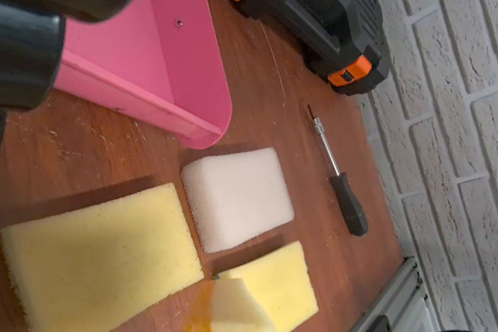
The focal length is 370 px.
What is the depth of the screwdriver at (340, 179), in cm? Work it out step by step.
Actual span ~ 16.2 cm
Edges: (317, 117), (361, 236)
Span in the image = sqrt((361 - 317)**2 + (236 - 117)**2) = 127 px
Depth = focal length * actual span / span in the image = 370 * 16.2 / 127 = 47.2 cm
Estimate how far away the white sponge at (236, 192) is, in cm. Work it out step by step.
Actual span ~ 6.8 cm
Edges: (225, 155), (250, 238)
Span in the image = sqrt((250 - 225)**2 + (238 - 155)**2) = 87 px
Depth = focal length * actual span / span in the image = 370 * 6.8 / 87 = 28.9 cm
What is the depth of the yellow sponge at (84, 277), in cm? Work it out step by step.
Actual span ~ 11.4 cm
Edges: (19, 299), (192, 241)
Span in the image = sqrt((192 - 19)**2 + (299 - 241)**2) = 182 px
Depth = focal length * actual span / span in the image = 370 * 11.4 / 182 = 23.2 cm
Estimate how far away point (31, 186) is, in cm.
21.3
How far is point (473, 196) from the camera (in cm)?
60.3
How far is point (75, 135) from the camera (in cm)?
23.9
